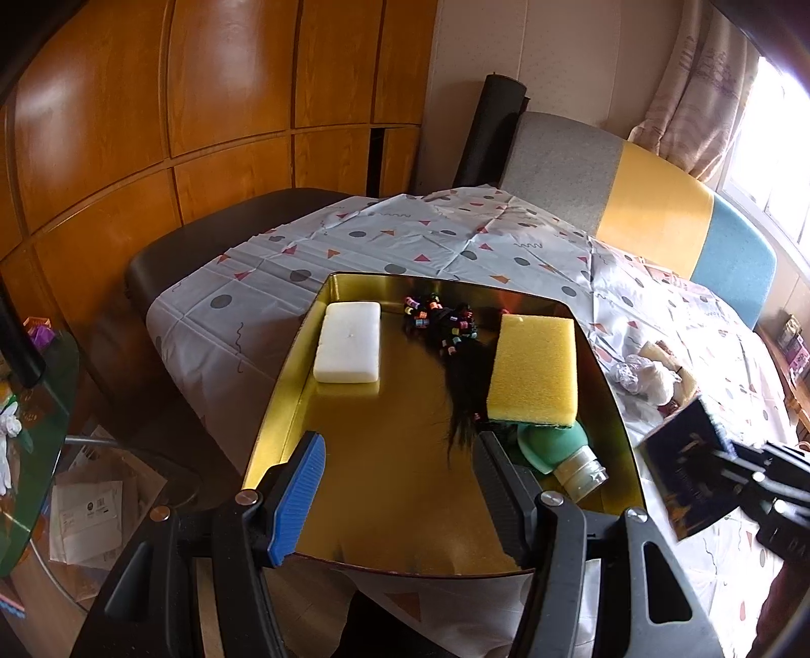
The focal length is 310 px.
Prompt: If the aim is to nudge the white sponge near 349,341 so it ends up nearer the yellow sponge near 533,369, should the gripper contact the white sponge near 349,341 on its right or left side from the camera's perspective?
Response: Left

Prompt: If someone said the white sponge near 349,341 is to the right of the green bottle near 554,446 in this photo, would they be right?
Response: No

